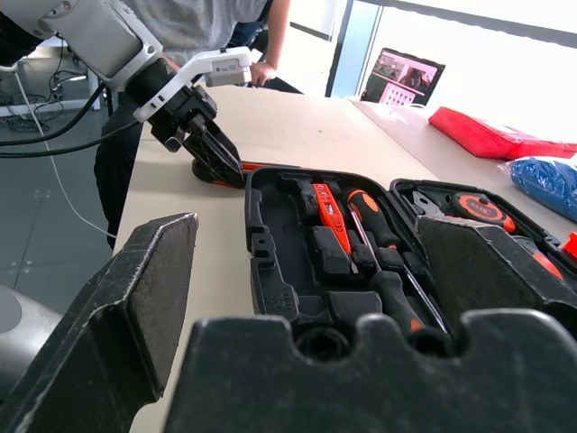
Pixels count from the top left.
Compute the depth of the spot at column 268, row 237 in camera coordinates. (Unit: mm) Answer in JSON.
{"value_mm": 263}

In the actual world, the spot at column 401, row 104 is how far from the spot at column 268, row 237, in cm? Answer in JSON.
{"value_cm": 88.8}

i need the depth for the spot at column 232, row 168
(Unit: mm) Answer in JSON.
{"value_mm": 342}

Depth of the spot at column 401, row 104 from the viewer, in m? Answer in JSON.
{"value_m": 1.011}

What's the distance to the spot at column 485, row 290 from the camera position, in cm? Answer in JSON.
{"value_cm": 7.0}

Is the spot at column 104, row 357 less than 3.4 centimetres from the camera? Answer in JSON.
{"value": false}

